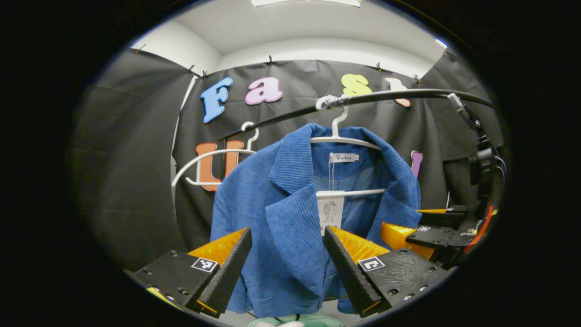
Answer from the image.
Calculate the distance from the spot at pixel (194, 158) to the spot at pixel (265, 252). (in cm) The segment joining the spot at pixel (194, 158) and the spot at pixel (265, 252) has a length of 73.3 centimeters.
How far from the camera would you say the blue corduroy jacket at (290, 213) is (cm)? From the look of it, the blue corduroy jacket at (290, 213) is 17.7 centimeters from the camera.
